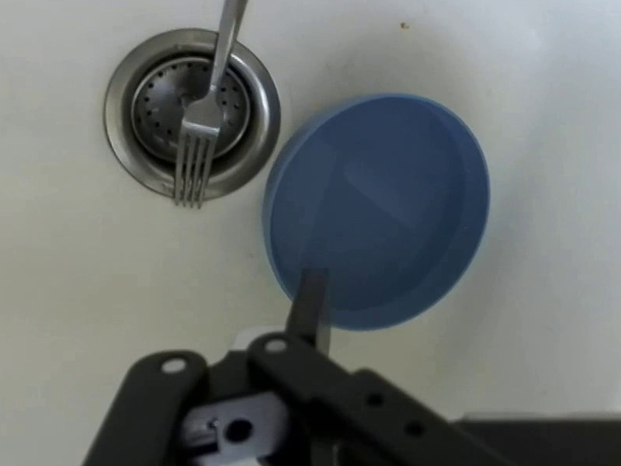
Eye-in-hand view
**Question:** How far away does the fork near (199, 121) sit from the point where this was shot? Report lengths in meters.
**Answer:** The fork near (199, 121) sits about 0.393 meters away.

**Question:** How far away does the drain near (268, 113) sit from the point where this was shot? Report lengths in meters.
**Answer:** The drain near (268, 113) sits about 0.405 meters away.

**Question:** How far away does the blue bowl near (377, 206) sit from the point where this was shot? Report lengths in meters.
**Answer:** The blue bowl near (377, 206) sits about 0.423 meters away.

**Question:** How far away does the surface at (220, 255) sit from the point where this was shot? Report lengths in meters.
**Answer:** The surface at (220, 255) sits about 0.427 meters away.

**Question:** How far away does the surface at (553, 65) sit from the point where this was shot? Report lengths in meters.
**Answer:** The surface at (553, 65) sits about 0.431 meters away.

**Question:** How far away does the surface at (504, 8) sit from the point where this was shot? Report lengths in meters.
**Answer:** The surface at (504, 8) sits about 0.422 meters away.

